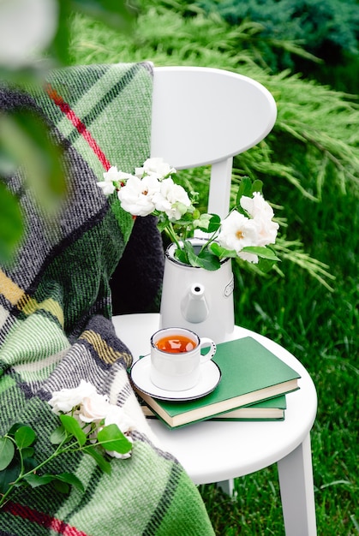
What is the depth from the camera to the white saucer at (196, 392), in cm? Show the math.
Edge pixels: (130, 373), (219, 381)
Physical size across the view ≈ 13.0 cm
Size in the image = √((219 − 130)² + (381 − 373)²) = 89 px
Focal length ≈ 1320 px
Depth = focal length × physical size ÷ size in the image = 1320 × 13.0 ÷ 89 = 192.8 cm
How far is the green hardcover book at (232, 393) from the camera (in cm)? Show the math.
Edge pixels: (140, 397), (281, 360)
Physical size across the view ≈ 21.4 cm
Size in the image = √((281 − 140)² + (397 − 360)²) = 146 px
Depth = focal length × physical size ÷ size in the image = 1320 × 21.4 ÷ 146 = 193.5 cm
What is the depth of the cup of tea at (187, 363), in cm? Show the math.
Edge pixels: (150, 353), (215, 353)
Physical size across the view ≈ 9.3 cm
Size in the image = 215 − 150 = 65 px
Depth = focal length × physical size ÷ size in the image = 1320 × 9.3 ÷ 65 = 188.9 cm
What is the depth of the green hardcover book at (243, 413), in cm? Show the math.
Edge pixels: (143, 412), (285, 407)
Physical size across the view ≈ 20.8 cm
Size in the image = √((285 − 143)² + (412 − 407)²) = 142 px
Depth = focal length × physical size ÷ size in the image = 1320 × 20.8 ÷ 142 = 193.4 cm
